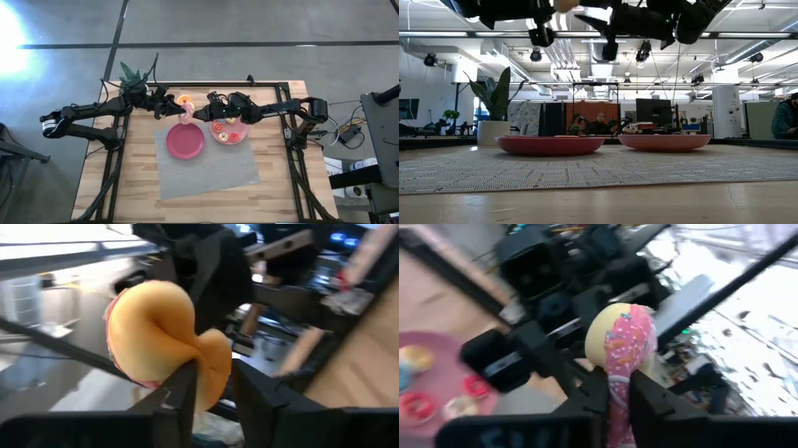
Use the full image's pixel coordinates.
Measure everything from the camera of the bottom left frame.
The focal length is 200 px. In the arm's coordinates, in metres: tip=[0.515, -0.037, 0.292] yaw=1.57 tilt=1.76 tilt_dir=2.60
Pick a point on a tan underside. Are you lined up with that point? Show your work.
Tan underside: at (168, 339)
Spot straight below the gripper: (217, 369)
Offset right in the image ≈ 0.004 m
Offset up in the image ≈ -0.012 m (measured parallel to the ground, though from here the point appears above the landing spot)
Image right, in the arm's axes = (cos(yaw), sin(yaw)) = (cos(1.57), sin(1.57)) = (0.001, 1.000)
Image up, in the arm's axes = (-sin(yaw), cos(yaw)) = (-1.000, 0.001)
Move = offset right · image right + offset up · image up = 0.004 · (0.001, 1.000) + (-0.012) · (-1.000, 0.001) = (0.012, 0.004) m
Goal = tip + move = (0.515, -0.037) + (0.012, 0.004) = (0.527, -0.033) m
Distance to move = √(0.012² + 0.004²) = 0.013 m
Lined up (within 0.02 m)? 0.013 < 0.02, so yes
